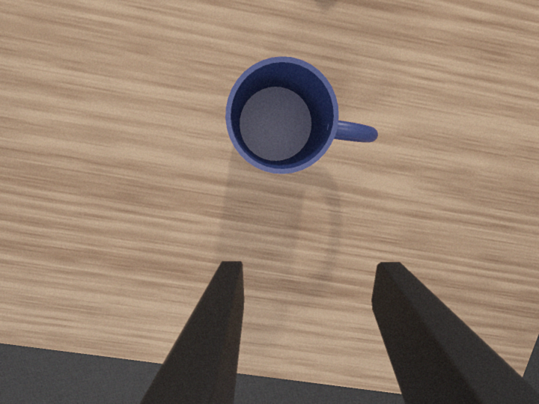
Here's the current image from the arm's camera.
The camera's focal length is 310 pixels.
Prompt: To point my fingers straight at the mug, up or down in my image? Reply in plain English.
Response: Looks like up.

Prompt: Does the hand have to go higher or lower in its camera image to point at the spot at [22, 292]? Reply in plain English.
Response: Camera frame says down.

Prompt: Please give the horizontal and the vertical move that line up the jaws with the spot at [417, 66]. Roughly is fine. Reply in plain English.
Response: Jog 11 cm to the right and 6 cm up.

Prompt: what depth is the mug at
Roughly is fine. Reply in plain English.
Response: The mug sits about 25 cm away.

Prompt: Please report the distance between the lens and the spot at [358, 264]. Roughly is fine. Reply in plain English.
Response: Approximately 29 cm.

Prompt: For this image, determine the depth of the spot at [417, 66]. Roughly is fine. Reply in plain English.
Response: Roughly 25 cm.

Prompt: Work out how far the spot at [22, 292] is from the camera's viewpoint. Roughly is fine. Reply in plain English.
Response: The depth is 28 cm.

